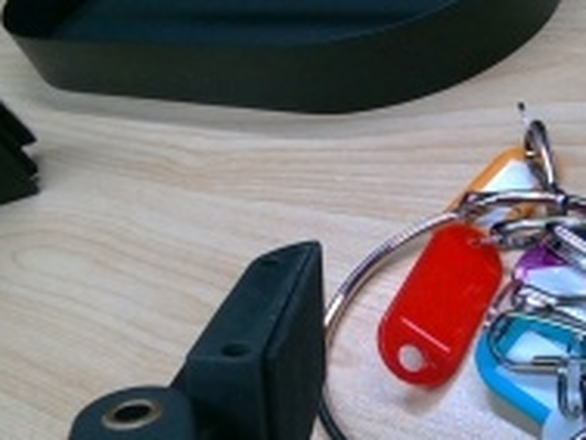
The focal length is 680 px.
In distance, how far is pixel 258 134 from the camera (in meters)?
0.270

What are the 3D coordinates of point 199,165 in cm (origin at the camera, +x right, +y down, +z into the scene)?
(-3.3, -2.0, 26.9)

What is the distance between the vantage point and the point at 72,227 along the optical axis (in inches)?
10.58

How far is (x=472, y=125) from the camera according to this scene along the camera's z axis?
225 millimetres

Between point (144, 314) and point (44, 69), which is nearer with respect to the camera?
point (144, 314)

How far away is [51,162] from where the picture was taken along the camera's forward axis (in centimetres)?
31.3

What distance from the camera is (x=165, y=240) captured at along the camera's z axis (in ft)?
0.794

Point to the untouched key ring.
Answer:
[448,367]

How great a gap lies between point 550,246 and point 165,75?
0.192m

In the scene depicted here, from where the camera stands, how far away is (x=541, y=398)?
0.454 ft

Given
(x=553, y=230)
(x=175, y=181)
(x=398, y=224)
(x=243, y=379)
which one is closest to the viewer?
(x=243, y=379)

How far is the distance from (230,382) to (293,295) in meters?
0.019

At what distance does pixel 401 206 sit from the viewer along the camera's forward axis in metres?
0.209

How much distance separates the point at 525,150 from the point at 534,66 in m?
0.056

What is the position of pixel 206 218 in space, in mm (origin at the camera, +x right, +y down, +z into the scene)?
(-28, 0, 242)

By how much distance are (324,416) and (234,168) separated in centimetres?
12.0

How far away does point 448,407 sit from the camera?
153 millimetres

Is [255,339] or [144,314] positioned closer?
[255,339]
